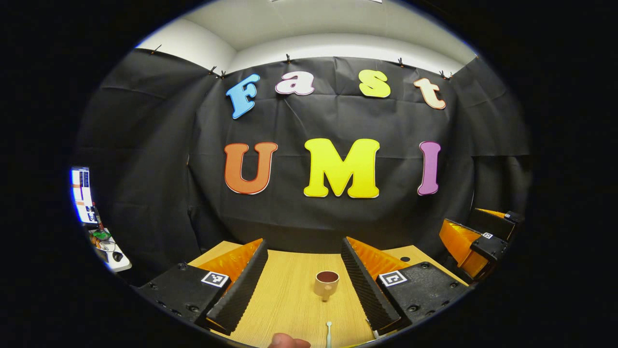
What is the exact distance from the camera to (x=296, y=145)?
2.198 ft

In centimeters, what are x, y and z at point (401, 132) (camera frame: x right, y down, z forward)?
(49.6, -27.4, 68.3)

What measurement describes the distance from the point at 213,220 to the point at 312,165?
1.995 ft

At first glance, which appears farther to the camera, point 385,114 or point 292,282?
point 385,114

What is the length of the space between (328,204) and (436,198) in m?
0.569

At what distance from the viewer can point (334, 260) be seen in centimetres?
59.5

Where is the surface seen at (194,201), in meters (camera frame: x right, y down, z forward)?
(-0.621, 0.150, 0.670)

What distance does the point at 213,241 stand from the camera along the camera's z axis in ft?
2.210

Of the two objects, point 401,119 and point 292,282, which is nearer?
point 292,282

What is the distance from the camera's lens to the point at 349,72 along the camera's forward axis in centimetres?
68.8

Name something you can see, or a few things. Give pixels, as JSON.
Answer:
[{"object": "square black-and-white coded marker", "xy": [215, 279]}]

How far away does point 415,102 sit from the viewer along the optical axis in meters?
0.683

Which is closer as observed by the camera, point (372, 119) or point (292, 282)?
point (292, 282)

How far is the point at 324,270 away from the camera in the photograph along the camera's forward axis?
0.512 metres

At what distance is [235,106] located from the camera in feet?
2.310

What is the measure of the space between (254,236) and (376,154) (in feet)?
2.368

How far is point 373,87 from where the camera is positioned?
2.291ft

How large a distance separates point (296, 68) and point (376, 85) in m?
0.494
